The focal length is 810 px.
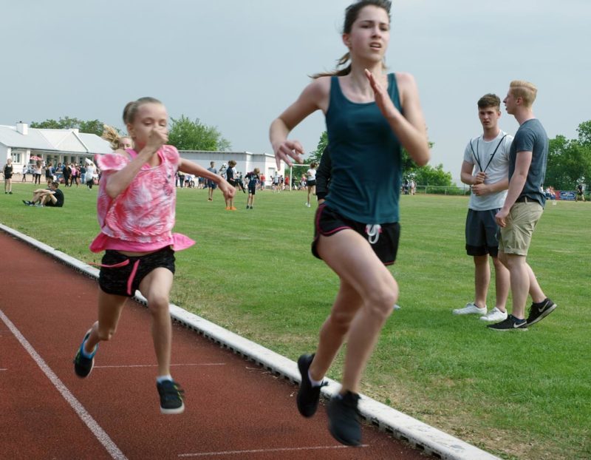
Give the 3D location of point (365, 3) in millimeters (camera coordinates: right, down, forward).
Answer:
(365, -1185, 4215)

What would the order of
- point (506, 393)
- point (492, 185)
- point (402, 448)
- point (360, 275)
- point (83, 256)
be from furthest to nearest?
point (83, 256)
point (492, 185)
point (506, 393)
point (402, 448)
point (360, 275)

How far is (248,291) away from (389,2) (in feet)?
21.0

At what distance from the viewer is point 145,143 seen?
5148 mm

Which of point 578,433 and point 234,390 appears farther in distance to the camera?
point 234,390

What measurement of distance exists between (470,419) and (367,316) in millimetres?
1557

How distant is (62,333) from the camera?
7.86 meters

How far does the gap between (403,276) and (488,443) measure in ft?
24.8

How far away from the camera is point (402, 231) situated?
2239cm

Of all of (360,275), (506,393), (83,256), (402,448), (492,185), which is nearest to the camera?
(360,275)

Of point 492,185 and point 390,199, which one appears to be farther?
point 492,185

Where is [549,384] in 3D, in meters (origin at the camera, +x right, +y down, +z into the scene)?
(1.87, 1.14, 5.91)

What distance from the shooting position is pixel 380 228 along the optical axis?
4.21 meters

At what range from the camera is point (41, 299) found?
32.0 ft

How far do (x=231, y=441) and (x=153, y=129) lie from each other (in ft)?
6.33

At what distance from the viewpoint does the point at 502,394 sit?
566cm

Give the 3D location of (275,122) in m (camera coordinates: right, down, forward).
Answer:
(-0.11, -0.60, 4.50)

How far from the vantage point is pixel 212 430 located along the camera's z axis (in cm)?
498

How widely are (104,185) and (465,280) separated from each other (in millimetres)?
8044

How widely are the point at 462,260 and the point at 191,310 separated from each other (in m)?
7.38

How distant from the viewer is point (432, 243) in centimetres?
1841

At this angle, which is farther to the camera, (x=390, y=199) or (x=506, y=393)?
(x=506, y=393)

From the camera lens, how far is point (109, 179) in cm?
491
